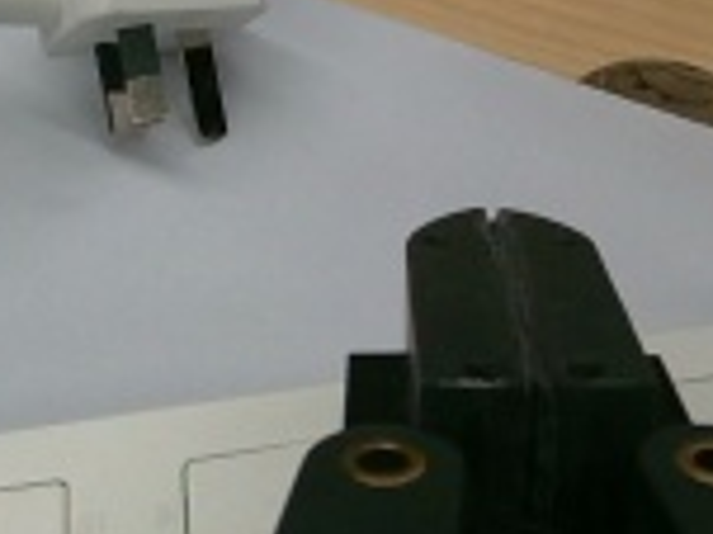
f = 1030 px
- which is nearer, the surface at column 125, row 2 or the surface at column 295, row 96
- the surface at column 125, row 2
- Check: the surface at column 337, row 238 nearer than 10 centimeters to camera? (yes/no)
- no
- Which is farther out, the surface at column 446, row 399 or the surface at column 210, row 229?
- the surface at column 210, row 229
